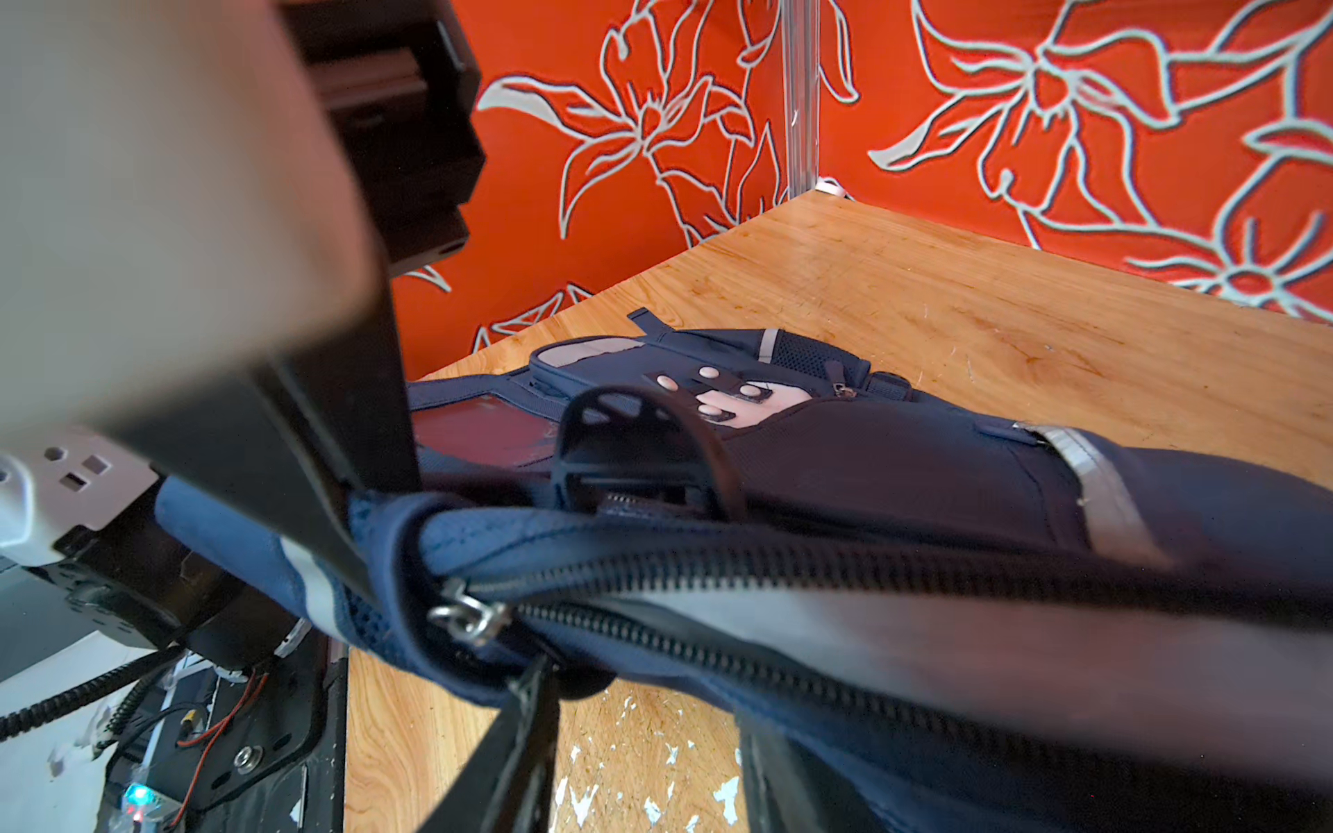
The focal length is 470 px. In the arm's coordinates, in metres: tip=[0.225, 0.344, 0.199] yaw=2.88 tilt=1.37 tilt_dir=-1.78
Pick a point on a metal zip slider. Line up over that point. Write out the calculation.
Metal zip slider: at (469, 615)
Going straight down, the gripper lands at: (645, 668)
Gap right in the image ≈ -0.023 m
Gap up in the image ≈ -0.003 m
Image right, in the arm's axes = (cos(yaw), sin(yaw)) = (cos(2.88), sin(2.88)) = (-0.966, 0.259)
Image up, in the arm's axes = (-sin(yaw), cos(yaw)) = (-0.259, -0.966)
Move = gap right * image right + gap up * image up = -0.023 * (-0.966, 0.259) + (-0.003) * (-0.259, -0.966) = (0.023, -0.003) m
Target = tip + move = (0.225, 0.344) + (0.023, -0.003) = (0.248, 0.341) m
Length of the move = sqrt(0.023^2 + (-0.003)^2) = 0.023 m
Lined up already (within 0.02 m)? 0.023 >= 0.02, so no
